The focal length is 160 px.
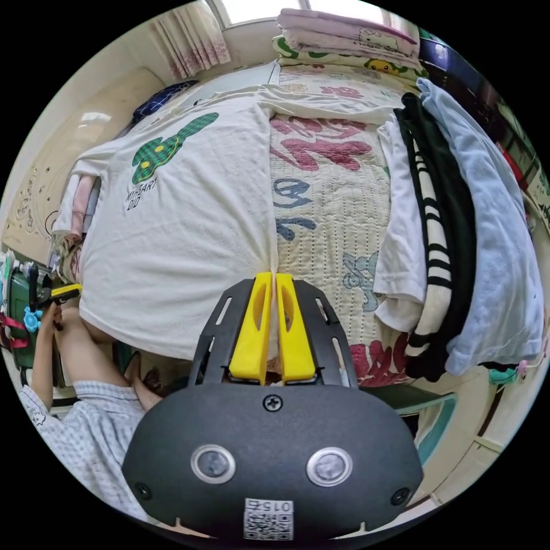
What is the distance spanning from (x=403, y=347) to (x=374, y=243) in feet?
0.61

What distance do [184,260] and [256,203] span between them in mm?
165

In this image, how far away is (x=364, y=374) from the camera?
0.22 meters

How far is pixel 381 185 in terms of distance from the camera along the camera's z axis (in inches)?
10.03

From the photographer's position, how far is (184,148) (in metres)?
0.34

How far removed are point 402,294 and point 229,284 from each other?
251 millimetres

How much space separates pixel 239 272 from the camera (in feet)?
0.80

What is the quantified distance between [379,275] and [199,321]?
11.71 inches

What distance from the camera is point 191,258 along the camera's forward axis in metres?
0.26

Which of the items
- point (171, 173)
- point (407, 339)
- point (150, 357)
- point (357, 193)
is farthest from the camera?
point (150, 357)

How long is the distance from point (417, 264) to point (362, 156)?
292 millimetres

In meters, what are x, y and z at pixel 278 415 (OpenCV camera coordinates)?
(0.002, 0.044, 0.041)

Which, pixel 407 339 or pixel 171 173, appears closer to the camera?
pixel 407 339

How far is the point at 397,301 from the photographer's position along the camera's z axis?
0.643 feet

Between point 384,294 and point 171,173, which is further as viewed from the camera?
point 171,173

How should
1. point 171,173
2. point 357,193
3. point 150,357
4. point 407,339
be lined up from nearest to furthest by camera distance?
point 407,339 → point 357,193 → point 171,173 → point 150,357

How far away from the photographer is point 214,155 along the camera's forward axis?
0.31m

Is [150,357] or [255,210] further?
[150,357]

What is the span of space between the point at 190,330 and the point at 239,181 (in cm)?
28.7

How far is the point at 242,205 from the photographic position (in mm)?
267

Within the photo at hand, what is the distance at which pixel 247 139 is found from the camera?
0.998 feet

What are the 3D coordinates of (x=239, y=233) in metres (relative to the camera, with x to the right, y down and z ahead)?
(-0.055, -0.076, 0.257)

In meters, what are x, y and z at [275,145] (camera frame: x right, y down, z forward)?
(0.006, -0.327, 0.316)
